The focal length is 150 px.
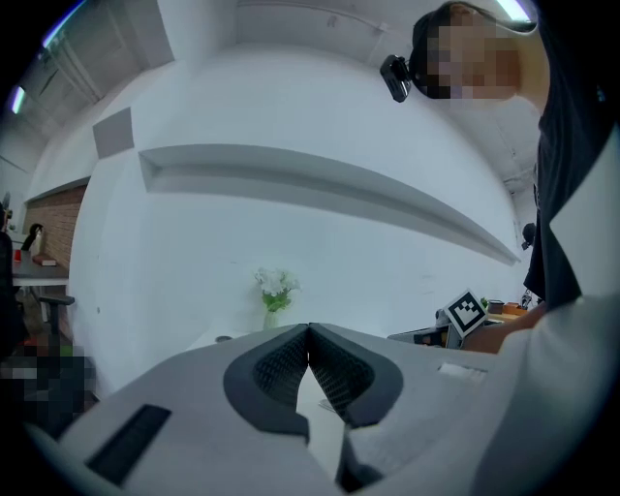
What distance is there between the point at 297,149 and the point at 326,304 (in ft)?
2.194

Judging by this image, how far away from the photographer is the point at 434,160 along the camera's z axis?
28.32 inches

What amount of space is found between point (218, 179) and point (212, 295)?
21.28 inches

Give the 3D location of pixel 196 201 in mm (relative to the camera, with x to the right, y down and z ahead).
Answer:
(-538, -217, 571)

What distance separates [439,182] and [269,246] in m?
1.058

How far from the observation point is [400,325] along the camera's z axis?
0.702m

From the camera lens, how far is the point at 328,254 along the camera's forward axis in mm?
658

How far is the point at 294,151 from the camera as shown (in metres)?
0.517

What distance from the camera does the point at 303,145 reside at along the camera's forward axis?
524 millimetres

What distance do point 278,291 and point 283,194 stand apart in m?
0.444

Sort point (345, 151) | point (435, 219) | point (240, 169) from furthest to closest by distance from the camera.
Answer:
1. point (435, 219)
2. point (240, 169)
3. point (345, 151)

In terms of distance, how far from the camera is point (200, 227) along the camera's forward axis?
56.2cm

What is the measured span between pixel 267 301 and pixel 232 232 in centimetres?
34.1

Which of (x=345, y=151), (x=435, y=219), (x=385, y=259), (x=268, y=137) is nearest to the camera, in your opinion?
(x=268, y=137)

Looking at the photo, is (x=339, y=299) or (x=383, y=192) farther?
(x=383, y=192)

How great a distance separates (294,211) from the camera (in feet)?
2.140

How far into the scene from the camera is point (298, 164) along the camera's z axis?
0.594 m

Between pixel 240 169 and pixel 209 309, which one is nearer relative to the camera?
pixel 209 309

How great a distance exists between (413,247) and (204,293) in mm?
1108

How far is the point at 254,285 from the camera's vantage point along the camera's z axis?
581mm

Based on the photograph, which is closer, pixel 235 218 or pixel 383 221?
pixel 235 218

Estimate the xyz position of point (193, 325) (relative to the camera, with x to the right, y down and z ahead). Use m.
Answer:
(-0.520, 0.343, 0.502)

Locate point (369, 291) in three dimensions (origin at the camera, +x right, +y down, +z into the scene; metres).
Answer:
(0.293, 0.215, 0.680)
